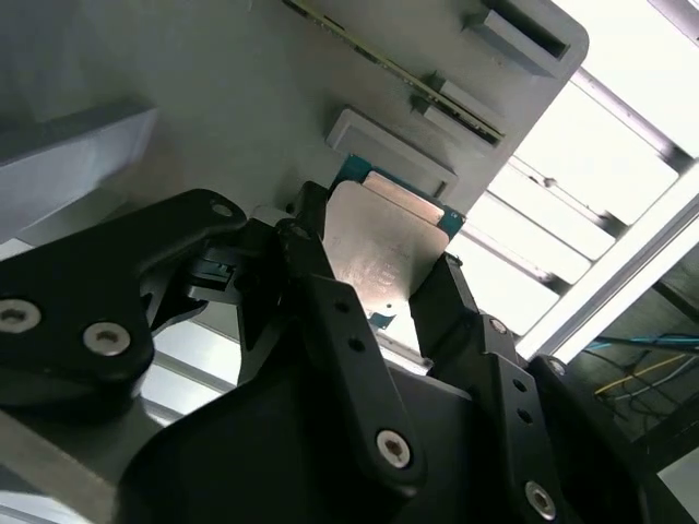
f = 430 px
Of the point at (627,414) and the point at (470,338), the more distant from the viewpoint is the point at (627,414).
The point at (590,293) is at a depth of 23.1 cm.
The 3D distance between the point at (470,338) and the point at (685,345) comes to 131.2 cm.
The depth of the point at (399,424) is 6.6 cm.
